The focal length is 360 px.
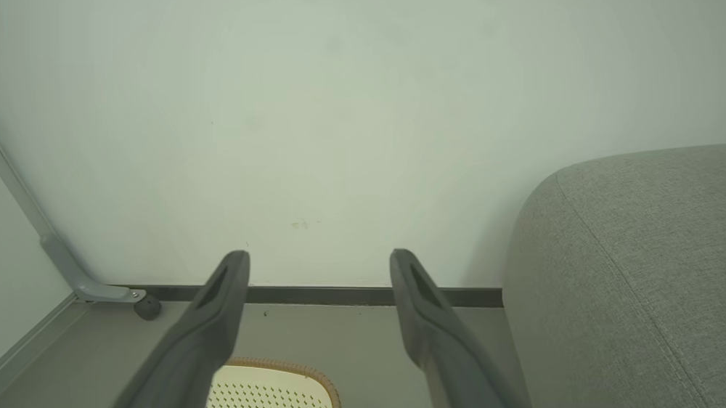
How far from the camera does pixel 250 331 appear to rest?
2.369 ft

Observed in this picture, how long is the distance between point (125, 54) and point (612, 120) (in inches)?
29.25

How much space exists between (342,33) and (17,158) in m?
0.764

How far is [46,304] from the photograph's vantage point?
0.749 m

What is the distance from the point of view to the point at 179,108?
0.611 meters

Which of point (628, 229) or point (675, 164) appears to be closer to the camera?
point (628, 229)

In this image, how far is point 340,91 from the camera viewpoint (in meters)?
0.559

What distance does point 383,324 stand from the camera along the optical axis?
0.695 meters

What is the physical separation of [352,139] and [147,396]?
54.9cm

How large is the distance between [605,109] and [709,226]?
0.256m

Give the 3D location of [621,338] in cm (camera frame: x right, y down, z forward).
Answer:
(19.6, 10.2, 26.7)

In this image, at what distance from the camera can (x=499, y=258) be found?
0.650m

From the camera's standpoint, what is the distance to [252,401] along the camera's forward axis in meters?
0.505

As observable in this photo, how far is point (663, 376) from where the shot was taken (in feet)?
0.742

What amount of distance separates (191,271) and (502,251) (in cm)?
67.3

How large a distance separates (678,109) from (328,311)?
65.0 cm

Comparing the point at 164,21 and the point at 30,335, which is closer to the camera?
the point at 164,21

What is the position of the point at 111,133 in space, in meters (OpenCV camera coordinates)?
(-0.479, -0.136, 0.657)

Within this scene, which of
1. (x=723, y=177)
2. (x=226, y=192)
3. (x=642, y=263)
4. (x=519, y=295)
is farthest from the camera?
(x=226, y=192)

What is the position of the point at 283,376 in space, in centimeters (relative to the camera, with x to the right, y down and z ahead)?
(-11.1, 24.2, 46.7)

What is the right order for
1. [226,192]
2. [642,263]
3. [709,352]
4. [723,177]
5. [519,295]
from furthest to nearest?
[226,192] > [519,295] > [723,177] > [642,263] > [709,352]

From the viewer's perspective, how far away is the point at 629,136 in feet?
1.705
